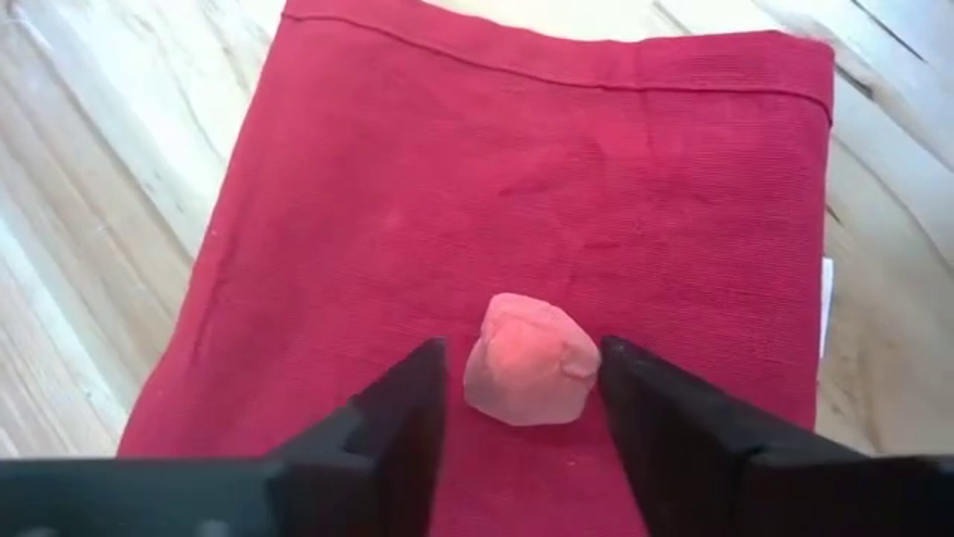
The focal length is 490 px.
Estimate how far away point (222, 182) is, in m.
0.12
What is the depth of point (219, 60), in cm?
13.8
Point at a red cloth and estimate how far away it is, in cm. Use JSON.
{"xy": [492, 178], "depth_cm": 12.5}
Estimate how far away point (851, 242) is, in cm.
12.5
